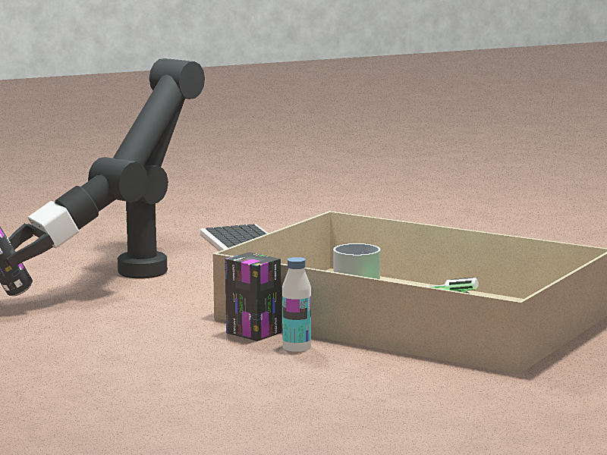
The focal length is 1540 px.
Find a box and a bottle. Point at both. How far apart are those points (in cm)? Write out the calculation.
Box: at (253, 296), depth ≈ 262.6 cm
Bottle: at (296, 307), depth ≈ 256.5 cm
Offset in the image plane ≈ 7.6 cm
Depth offset = 262.6 − 256.5 = 6.1 cm
Distance = √(offset in the image plane² + depth offset²) = √(7.6² + 6.1²) = 9.7 cm
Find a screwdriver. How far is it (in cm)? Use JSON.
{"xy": [459, 284], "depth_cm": 279.9}
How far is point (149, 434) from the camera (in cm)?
221.2
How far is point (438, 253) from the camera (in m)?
2.954
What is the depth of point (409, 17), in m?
6.500
